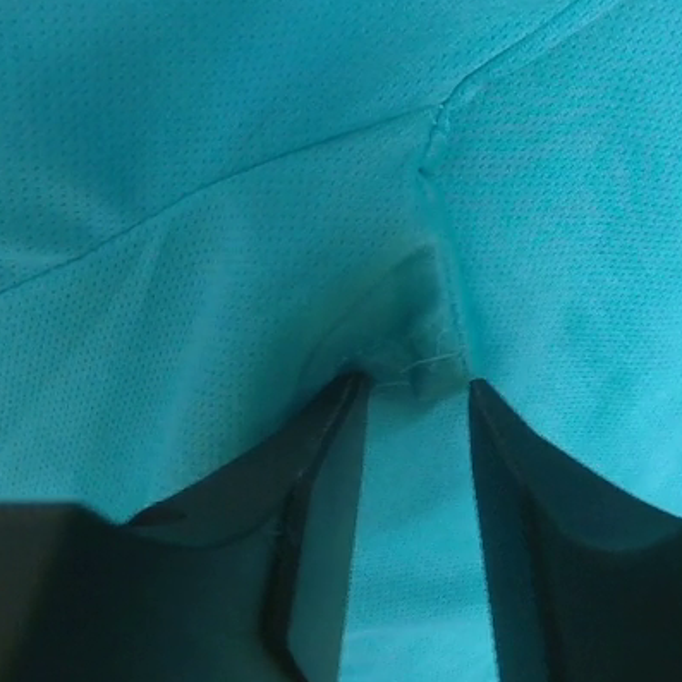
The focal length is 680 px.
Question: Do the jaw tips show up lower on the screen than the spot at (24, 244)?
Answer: yes

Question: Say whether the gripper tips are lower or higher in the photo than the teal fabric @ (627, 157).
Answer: lower

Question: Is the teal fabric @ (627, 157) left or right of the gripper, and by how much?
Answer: right: 4.2 centimetres

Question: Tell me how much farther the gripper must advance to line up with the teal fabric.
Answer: approx. 2.4 centimetres

